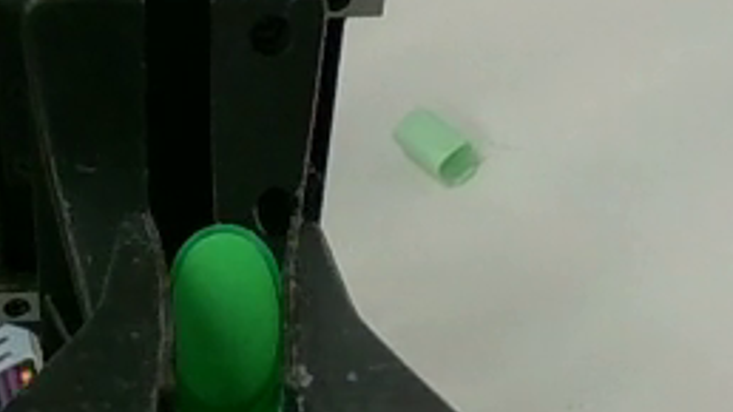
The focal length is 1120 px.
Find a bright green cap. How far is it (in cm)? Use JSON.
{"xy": [430, 137], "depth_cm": 56.1}
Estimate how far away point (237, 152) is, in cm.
20.1
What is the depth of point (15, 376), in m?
0.585
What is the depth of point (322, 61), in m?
0.209
